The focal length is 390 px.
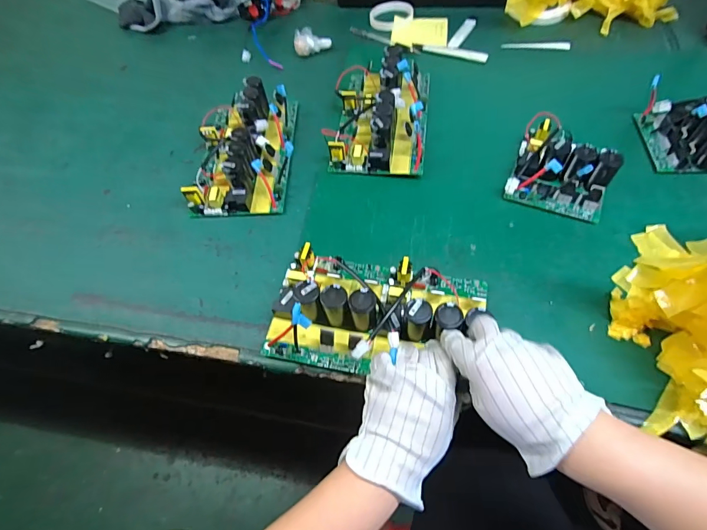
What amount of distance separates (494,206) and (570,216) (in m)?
0.098

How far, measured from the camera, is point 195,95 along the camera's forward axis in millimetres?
710

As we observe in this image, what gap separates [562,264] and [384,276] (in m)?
0.224

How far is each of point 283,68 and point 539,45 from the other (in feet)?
1.569

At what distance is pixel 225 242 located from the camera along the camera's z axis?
535 millimetres

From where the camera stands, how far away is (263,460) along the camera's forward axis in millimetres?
1023

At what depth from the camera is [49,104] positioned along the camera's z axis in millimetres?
750

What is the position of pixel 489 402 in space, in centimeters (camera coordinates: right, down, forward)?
(11.0, 11.1, 30.6)

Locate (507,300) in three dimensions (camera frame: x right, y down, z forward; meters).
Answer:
(0.184, 0.043, 0.454)

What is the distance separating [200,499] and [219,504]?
46mm

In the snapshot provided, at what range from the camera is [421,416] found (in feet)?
1.051

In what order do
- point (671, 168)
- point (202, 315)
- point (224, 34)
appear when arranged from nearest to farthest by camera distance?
point (202, 315) → point (671, 168) → point (224, 34)

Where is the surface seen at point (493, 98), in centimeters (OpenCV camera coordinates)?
(24.2, -28.5, 66.5)

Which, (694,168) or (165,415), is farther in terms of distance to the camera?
(165,415)

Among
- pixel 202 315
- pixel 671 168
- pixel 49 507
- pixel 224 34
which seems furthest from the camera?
pixel 49 507

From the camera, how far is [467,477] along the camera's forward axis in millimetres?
475

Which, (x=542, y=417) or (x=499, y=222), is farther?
(x=499, y=222)

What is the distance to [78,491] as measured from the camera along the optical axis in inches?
42.09

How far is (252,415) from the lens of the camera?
3.459 ft

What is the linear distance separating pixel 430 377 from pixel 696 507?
19.3cm

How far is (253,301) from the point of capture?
480 mm

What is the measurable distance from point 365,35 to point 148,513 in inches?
50.00

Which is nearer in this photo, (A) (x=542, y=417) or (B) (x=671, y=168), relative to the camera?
(A) (x=542, y=417)
